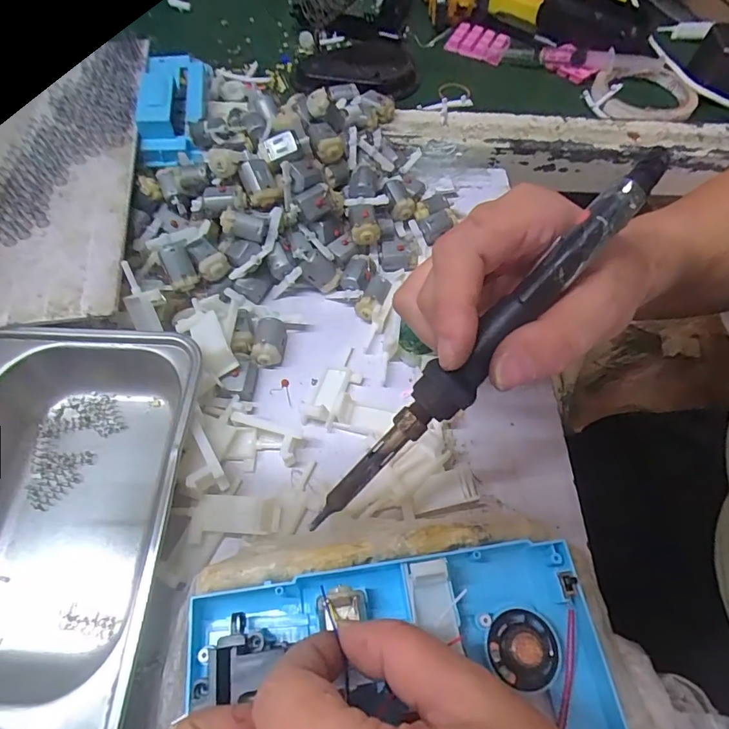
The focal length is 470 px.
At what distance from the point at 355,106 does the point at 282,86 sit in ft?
0.351

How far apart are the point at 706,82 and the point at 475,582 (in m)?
0.528

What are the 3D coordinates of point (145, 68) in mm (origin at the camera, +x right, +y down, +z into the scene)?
(-177, -239, 375)

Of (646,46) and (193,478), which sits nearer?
(193,478)

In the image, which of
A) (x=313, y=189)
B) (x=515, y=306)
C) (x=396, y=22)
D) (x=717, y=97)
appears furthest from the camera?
(x=396, y=22)

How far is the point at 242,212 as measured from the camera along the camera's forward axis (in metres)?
0.294

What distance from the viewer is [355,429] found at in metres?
0.271

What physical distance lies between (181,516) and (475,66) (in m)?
0.495

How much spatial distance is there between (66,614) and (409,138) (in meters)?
0.392

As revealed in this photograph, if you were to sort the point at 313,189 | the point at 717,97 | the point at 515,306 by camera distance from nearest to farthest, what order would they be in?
the point at 515,306 → the point at 313,189 → the point at 717,97

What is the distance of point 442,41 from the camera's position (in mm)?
489

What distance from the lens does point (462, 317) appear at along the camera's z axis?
165 millimetres

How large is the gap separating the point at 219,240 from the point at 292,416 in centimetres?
13.6

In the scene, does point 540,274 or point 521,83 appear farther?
point 521,83

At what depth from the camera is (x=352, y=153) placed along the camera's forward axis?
0.343 meters

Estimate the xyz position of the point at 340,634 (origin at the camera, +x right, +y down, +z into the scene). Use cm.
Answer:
(-0.9, 9.7, 16.8)

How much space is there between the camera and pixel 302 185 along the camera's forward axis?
0.309 m

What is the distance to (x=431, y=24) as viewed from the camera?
50.1cm

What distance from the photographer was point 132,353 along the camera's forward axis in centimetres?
25.6

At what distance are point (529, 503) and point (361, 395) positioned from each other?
0.374ft

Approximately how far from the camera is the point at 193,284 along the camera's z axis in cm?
29.1

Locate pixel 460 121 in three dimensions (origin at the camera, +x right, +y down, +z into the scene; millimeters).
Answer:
(82, -209, 400)

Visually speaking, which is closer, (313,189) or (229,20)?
(313,189)
